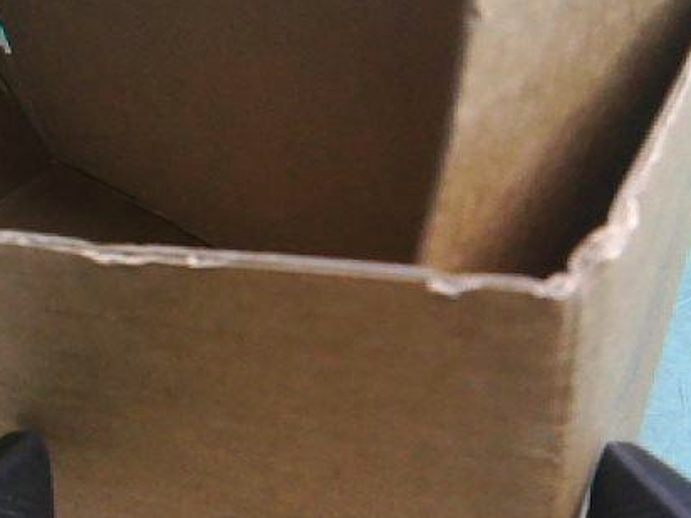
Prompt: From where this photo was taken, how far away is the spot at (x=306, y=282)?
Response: 8.1 cm, roughly.

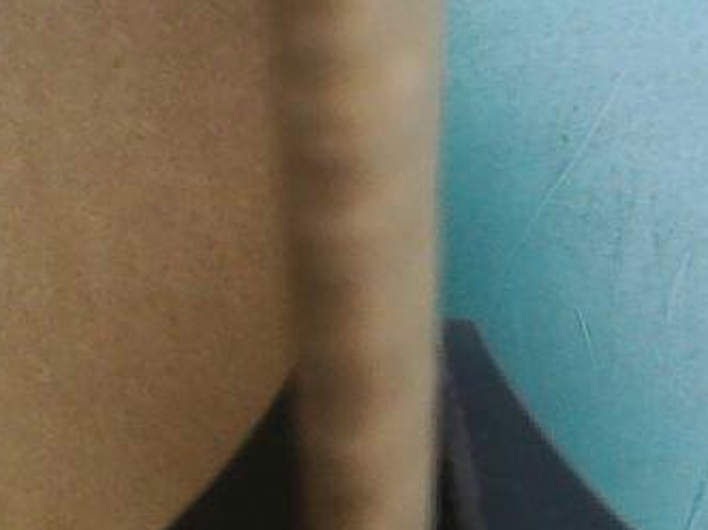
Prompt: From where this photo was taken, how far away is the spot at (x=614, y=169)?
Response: 31.9 cm, roughly.

